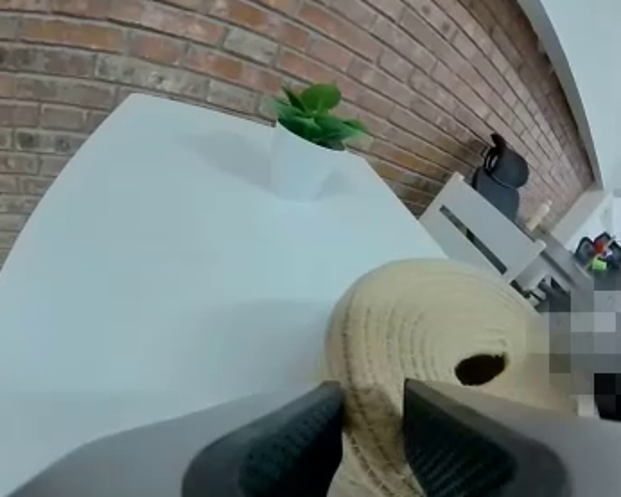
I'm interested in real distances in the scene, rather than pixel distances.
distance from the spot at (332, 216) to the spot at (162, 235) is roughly 25.0 centimeters
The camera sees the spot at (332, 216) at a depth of 43.2 centimeters.
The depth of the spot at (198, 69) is 52.4 centimeters.
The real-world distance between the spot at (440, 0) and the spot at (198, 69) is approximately 63.7 centimeters.
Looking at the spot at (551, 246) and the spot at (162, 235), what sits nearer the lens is the spot at (162, 235).
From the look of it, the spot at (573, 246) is 173.9 centimeters from the camera.
